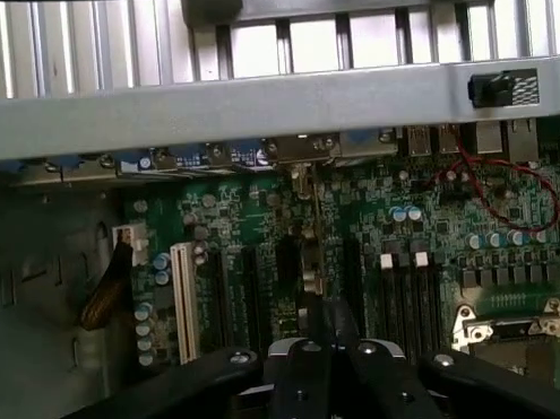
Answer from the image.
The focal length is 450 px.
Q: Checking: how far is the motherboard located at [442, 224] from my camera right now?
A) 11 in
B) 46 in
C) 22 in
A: A)
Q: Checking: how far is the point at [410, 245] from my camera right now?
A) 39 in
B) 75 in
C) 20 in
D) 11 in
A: D)
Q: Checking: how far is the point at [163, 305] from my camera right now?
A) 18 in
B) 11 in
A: B)
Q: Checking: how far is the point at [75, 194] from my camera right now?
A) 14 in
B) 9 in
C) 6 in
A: B)
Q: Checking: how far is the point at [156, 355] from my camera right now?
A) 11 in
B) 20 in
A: A)
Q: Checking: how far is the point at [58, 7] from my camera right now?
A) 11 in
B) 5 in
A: A)
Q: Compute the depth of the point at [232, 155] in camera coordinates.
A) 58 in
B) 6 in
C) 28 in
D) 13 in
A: B)
